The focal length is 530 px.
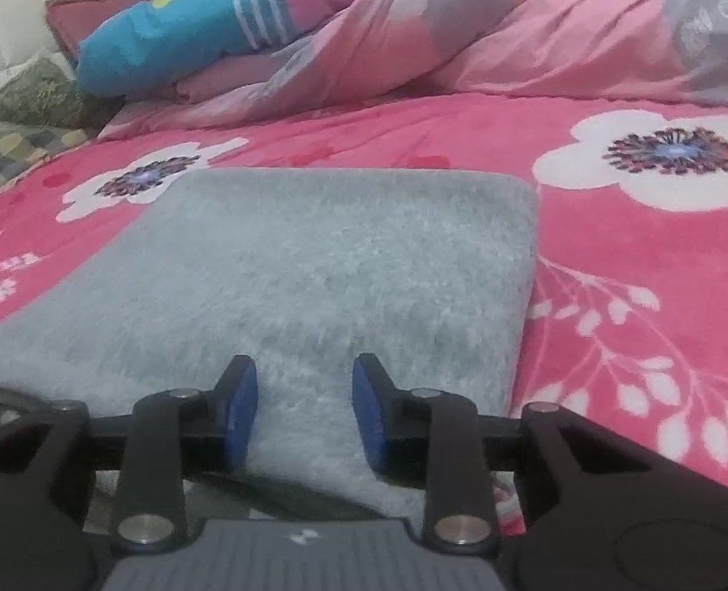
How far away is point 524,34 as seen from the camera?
605 mm

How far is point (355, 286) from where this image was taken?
17.7 centimetres

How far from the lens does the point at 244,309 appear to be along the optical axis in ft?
0.580

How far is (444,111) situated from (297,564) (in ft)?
2.018

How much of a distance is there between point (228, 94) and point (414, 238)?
662 mm

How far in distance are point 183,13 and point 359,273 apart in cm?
72.5

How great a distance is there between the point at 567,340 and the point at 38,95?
3.533 ft

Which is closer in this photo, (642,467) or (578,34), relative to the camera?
(642,467)

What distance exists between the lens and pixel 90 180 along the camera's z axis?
2.206 feet

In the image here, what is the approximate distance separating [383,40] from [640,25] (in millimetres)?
336

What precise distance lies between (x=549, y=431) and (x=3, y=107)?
3.844 ft

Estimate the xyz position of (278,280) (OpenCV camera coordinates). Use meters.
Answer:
(-0.030, -0.005, 0.189)

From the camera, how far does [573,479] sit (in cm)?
6.7

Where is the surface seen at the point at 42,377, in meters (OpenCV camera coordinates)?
(-0.105, 0.030, 0.153)

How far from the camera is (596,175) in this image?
38.1 cm

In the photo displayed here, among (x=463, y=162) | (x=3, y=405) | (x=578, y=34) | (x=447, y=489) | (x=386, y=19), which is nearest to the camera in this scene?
(x=447, y=489)

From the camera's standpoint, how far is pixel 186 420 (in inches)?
3.85

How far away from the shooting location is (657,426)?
0.536ft

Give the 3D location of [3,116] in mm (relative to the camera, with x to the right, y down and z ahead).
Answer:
(-734, -356, 870)

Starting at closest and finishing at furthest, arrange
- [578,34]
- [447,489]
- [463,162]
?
1. [447,489]
2. [463,162]
3. [578,34]

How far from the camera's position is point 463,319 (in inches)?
6.10

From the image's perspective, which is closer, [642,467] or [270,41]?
[642,467]
